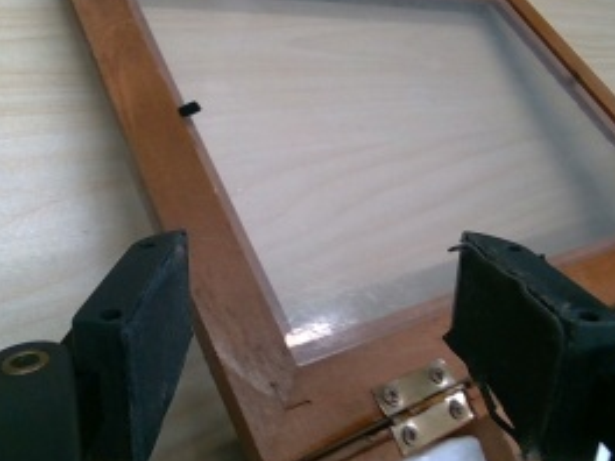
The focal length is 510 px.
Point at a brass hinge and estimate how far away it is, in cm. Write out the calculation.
Pixel: (420, 401)
Opposite edges: (410, 374), (442, 436)
Apparent size = √((442 − 410)² + (436 − 374)²) = 70 px
Real size ≈ 1.6 cm
Distance from the camera = focal length × real size / apparent size = 510 × 1.6 / 70 = 11.7 cm
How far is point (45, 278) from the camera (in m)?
0.14
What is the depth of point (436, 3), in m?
0.28
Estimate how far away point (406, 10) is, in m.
0.27
